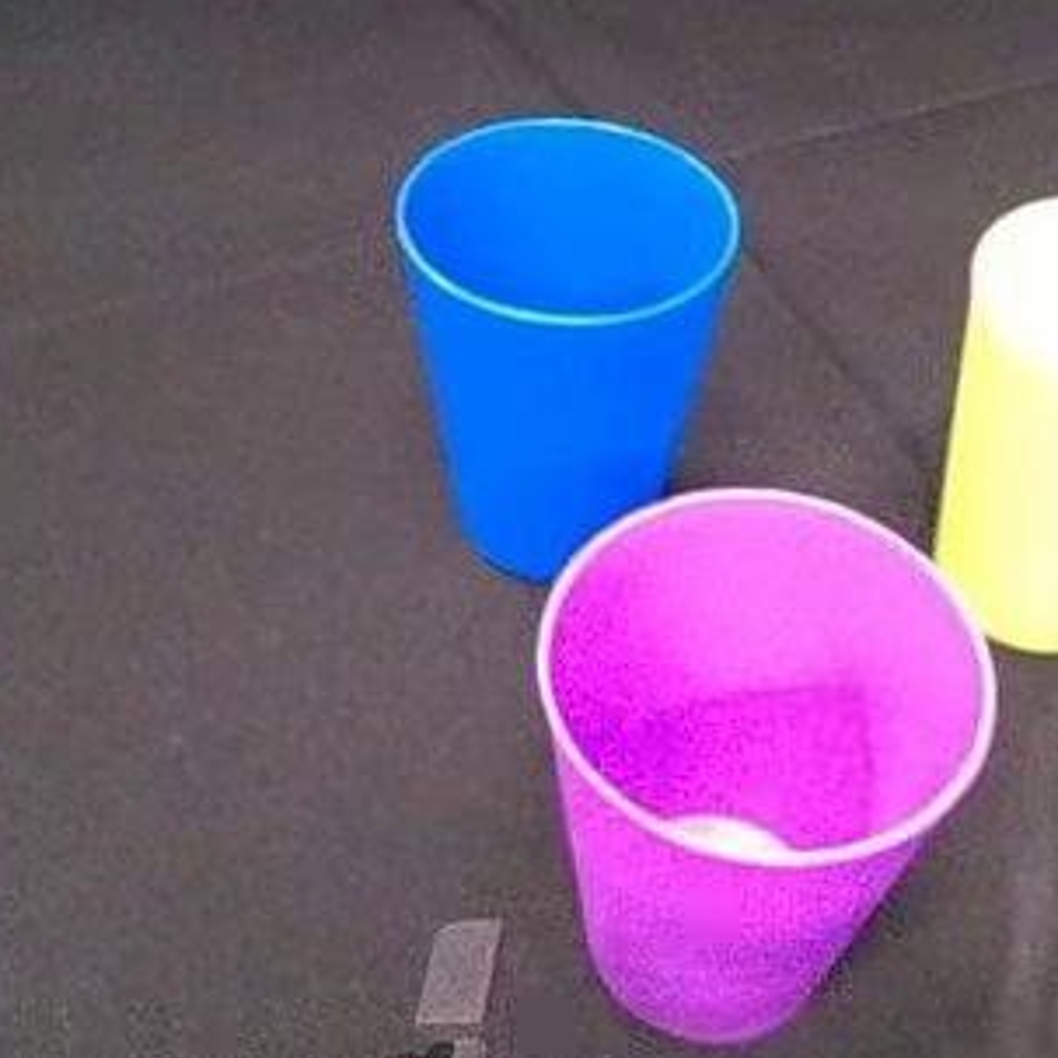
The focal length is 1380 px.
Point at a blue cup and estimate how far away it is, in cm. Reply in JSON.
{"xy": [570, 242], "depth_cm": 29.2}
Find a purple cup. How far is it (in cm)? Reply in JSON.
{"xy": [766, 679], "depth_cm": 23.8}
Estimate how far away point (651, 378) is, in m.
0.255
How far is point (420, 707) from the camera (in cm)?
27.7
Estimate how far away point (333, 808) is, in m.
0.260
